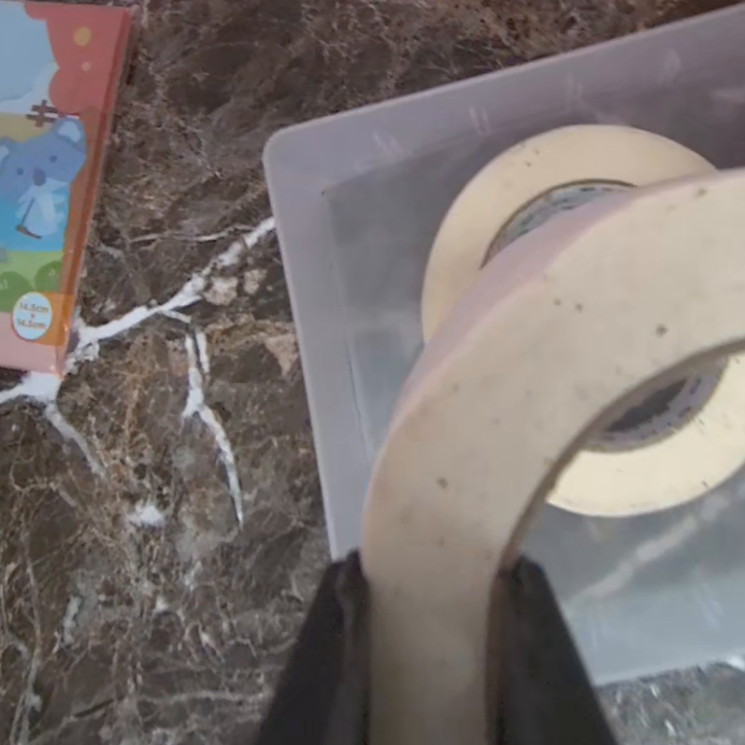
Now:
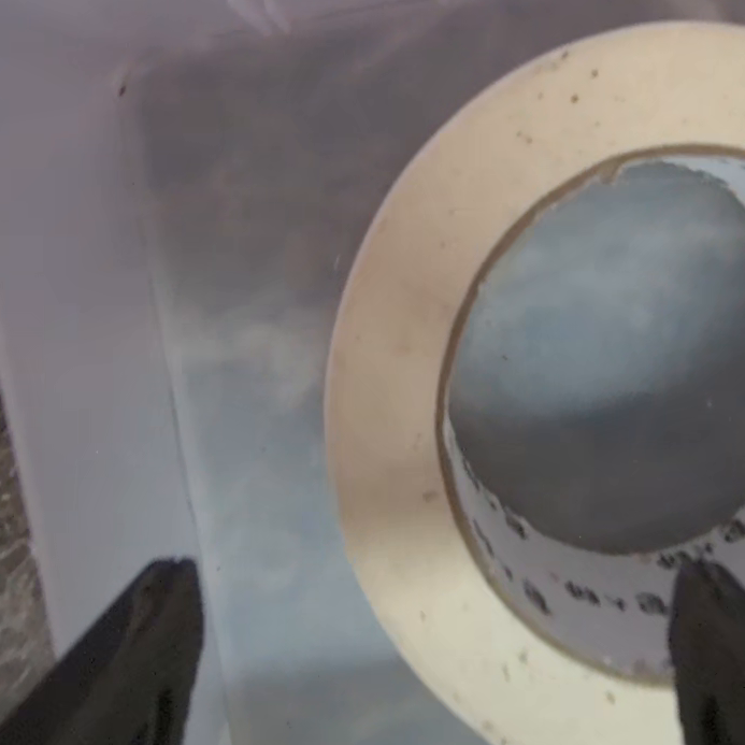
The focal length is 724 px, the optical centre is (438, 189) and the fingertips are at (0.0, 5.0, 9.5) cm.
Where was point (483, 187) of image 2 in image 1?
[487, 211]
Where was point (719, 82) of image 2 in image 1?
[596, 149]
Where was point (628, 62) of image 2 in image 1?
[553, 145]
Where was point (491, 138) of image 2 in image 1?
[491, 187]
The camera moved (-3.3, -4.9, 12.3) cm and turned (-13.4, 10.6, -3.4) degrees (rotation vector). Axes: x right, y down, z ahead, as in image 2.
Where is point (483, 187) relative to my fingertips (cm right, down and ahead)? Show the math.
Match in image 1: (487, 211)
Lens distortion: small
Without the rotation = (487, 211) rotated by (13.4, -10.6, 3.4) degrees = (355, 38)
Parallax in y = 38 - 187 = -149 px
Pixels from centre = 38 - 189 = -151 px
Depth = (focal length × move down - pixels from centre × move ahead) / parallax = (724 × (-4.9) - (-151) × 12.3) / (-149) = (-3547.6 - (-1857.3)) / (-149) = -1690.3 / (-149) = 11.3 cm
Right of the camera = (x - centre x) × depth / focal length = (483 - 438) × 11.3 / 724 = 0.7 cm
Down from the camera = (y - centre y) × depth / focal length = (187 - 189) × 11.3 / 724 = 0.0 cm
Offset = (right, down, depth) - fingertips = (0.7, 0.0, 11.3) - (0.0, 5.0, 9.5) = (0.7, -5.0, 1.8) cm
Between the fingers? no
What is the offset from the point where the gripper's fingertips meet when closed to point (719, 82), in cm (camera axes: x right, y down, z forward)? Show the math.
Match in image 1: (596, 149)
Lens distortion: small
Without the rotation = (596, 149) rotated by (13.4, -10.6, 3.4) degrees = (470, -18)
Parallax in x = 470 - 719 = -249 px
Pixels from centre = 470 - 438 = 32 px
Depth = (focal length × move right - pixels from centre × move ahead) / parallax = (724 × (-3.3) - 32 × 12.3) / (-249) = (-2389.2 - 393.6) / (-249) = -2782.8 / (-249) = 11.2 cm
Right of the camera = (x - centre x) × depth / focal length = (719 - 438) × 11.2 / 724 = 4.3 cm
Down from the camera = (y - centre y) × depth / focal length = (82 - 189) × 11.2 / 724 = -1.7 cm
Offset = (right, down, depth) - fingertips = (4.3, -1.7, 11.2) - (0.0, 5.0, 9.5) = (4.3, -6.7, 1.7) cm
Between the fingers? no
